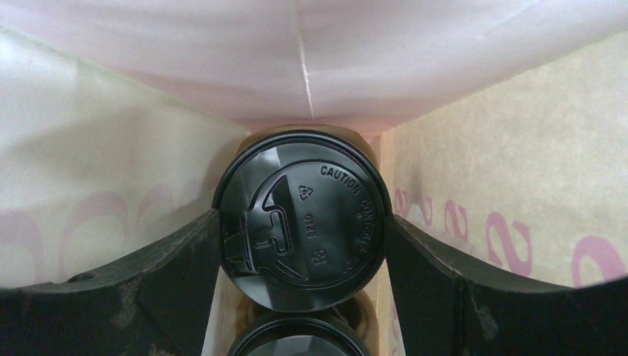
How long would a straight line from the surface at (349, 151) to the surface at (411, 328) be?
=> 0.074 metres
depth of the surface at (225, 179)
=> 0.139 metres
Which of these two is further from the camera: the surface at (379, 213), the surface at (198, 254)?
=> the surface at (379, 213)
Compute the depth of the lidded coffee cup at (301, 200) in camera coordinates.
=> 0.145 metres
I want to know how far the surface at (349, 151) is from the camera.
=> 0.142 metres
